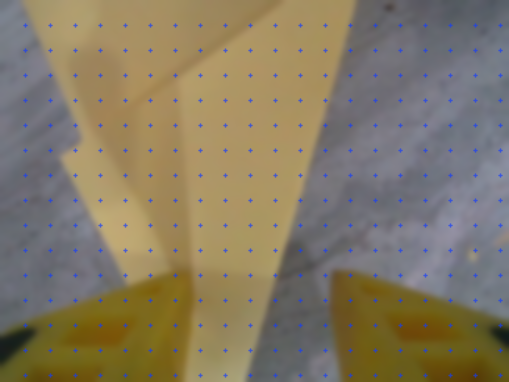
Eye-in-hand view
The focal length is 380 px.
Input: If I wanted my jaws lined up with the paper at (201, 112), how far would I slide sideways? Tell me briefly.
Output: About 1.7 cm left.
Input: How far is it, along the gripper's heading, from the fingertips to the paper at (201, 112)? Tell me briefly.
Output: 3.7 cm ahead.
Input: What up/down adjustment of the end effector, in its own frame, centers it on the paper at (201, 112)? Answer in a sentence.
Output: Offset is 3.4 cm up.
